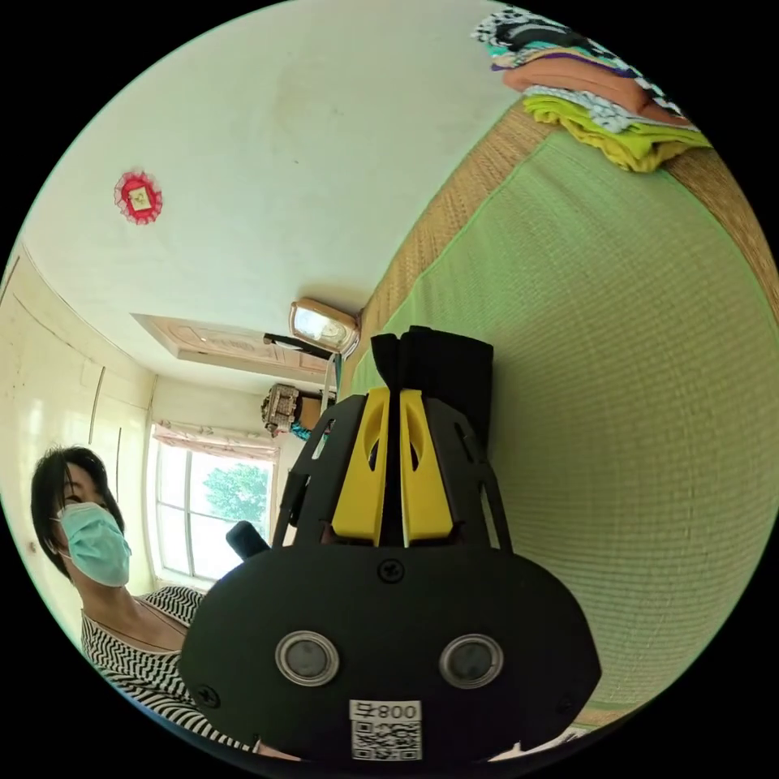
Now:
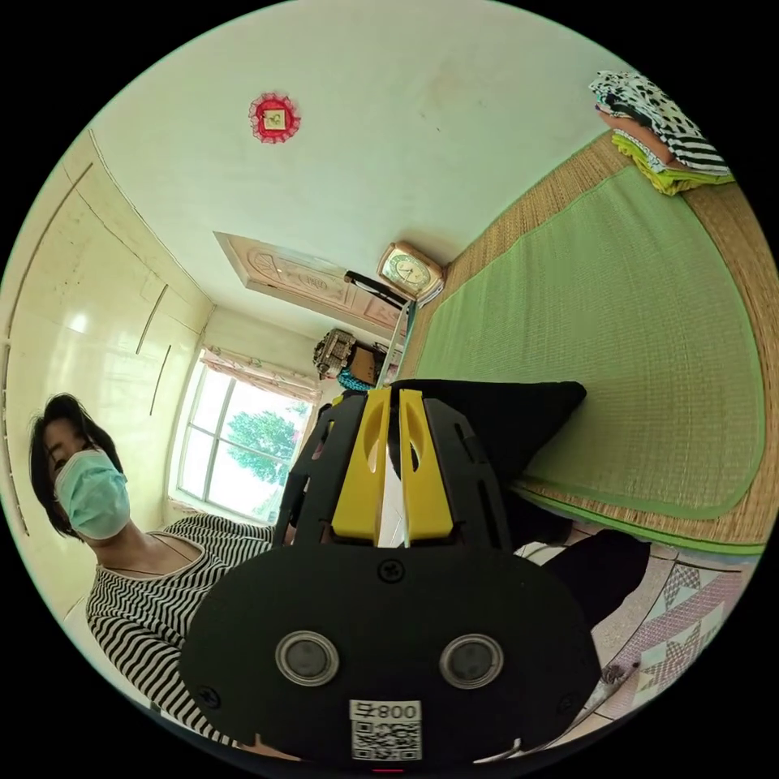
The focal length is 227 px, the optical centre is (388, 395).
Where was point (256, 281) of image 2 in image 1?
[186, 351]
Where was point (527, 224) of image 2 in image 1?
[425, 258]
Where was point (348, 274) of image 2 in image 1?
[266, 336]
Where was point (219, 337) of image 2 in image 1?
[167, 409]
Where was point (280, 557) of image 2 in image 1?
on the gripper
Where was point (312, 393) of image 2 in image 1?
[270, 452]
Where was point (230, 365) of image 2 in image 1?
[182, 437]
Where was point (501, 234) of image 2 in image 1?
[402, 273]
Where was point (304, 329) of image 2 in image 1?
[248, 387]
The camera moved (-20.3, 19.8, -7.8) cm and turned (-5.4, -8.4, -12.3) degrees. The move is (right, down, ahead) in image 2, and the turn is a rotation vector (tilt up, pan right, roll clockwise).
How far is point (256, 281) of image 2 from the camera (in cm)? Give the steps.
Match in image 1: (186, 351)
Lens distortion: too large to triangulate
Depth by eye ≈ 209.8 cm
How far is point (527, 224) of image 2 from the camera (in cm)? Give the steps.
Match in image 1: (425, 258)
Lens distortion: too large to triangulate
Depth by eye ≈ 50.7 cm
